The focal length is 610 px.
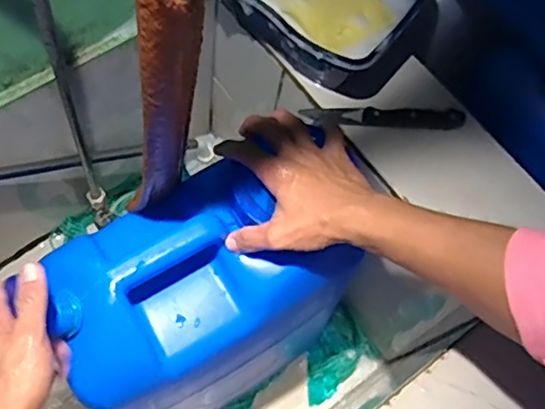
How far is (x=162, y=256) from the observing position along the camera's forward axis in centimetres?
51.7

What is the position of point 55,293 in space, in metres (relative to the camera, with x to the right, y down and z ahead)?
(-0.185, 0.076, 0.507)

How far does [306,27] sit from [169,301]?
31.8cm

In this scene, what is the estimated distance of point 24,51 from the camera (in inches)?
24.13

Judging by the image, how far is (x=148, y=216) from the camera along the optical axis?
2.009 ft

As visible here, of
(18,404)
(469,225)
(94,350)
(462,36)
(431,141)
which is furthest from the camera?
(462,36)

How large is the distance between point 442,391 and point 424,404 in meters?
0.021

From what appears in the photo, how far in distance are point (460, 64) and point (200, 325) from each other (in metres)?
0.489

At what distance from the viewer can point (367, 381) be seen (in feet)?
3.007

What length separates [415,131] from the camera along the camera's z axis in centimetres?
68.2

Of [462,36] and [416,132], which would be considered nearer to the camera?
[416,132]

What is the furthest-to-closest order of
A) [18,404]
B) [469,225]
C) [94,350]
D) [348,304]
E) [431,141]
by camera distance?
[348,304] → [431,141] → [94,350] → [469,225] → [18,404]

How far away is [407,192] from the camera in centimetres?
66.1

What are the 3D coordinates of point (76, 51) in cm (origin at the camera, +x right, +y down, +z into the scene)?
(-22.0, -17.1, 66.0)

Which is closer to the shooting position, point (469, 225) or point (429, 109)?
point (469, 225)

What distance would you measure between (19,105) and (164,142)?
0.294 m

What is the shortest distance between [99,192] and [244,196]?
0.369 metres

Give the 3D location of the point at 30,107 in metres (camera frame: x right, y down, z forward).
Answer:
(-0.276, -0.111, 0.667)

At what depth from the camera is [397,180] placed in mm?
663

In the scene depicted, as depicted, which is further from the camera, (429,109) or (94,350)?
(429,109)

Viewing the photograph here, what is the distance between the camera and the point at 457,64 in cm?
80.3

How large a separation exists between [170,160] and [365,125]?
0.863 ft

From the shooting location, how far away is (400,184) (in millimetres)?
662
